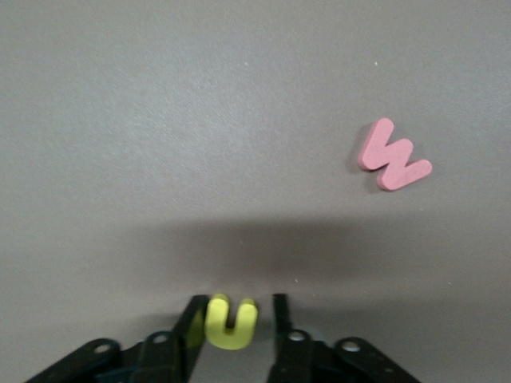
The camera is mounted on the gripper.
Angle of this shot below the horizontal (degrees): 88 deg
